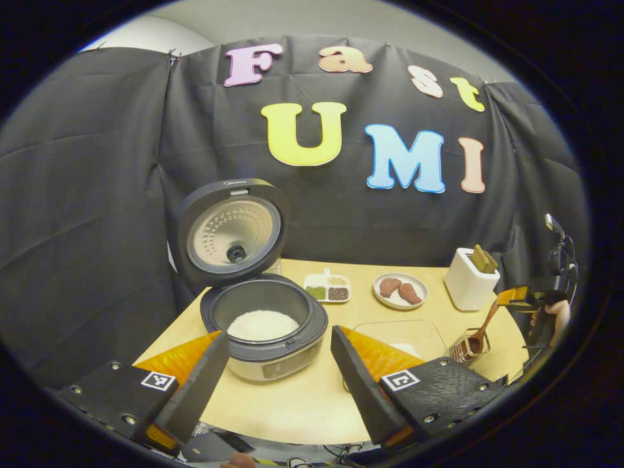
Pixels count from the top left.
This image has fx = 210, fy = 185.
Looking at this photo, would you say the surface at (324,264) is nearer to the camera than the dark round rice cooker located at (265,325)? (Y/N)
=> N
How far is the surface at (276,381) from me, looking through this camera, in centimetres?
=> I'd say 35.9cm.
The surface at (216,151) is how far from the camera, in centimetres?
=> 80.7cm, roughly.
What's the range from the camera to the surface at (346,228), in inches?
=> Roughly 36.5in.
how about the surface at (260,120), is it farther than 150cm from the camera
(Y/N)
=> N
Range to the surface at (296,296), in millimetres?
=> That's 470mm.
